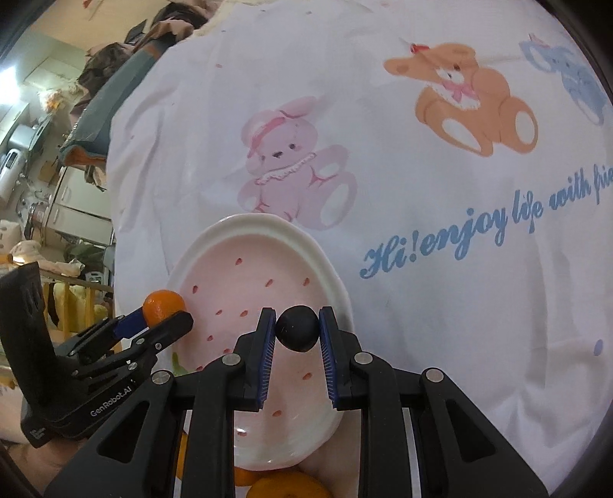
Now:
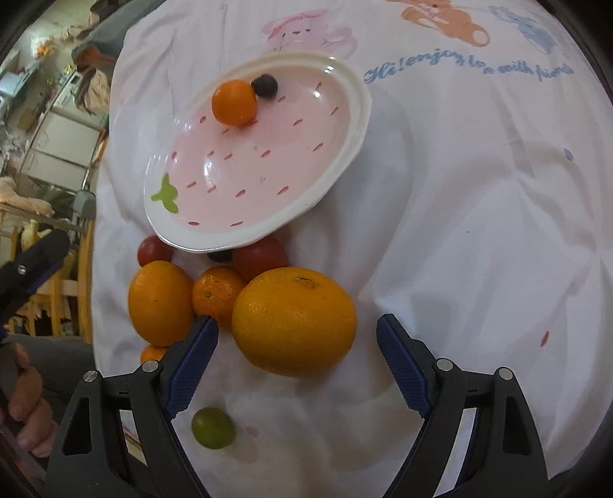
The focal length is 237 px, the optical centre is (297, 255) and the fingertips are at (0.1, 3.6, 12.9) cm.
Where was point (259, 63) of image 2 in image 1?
[237, 226]
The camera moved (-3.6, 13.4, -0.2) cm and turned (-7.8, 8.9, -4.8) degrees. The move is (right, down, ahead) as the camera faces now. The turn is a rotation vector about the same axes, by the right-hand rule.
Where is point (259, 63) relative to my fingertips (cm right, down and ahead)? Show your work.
In image 1: (237, 226)
Lens distortion: too large to triangulate
Estimated depth: about 17.3 cm
Right of the camera: about -3.7 cm
Down from the camera: about -18.8 cm
Offset = (right, down, depth) - fingertips = (-3.7, -18.8, 17.3) - (0.1, 3.6, 12.9) = (-3.8, -22.4, 4.4) cm
Between the fingers? no
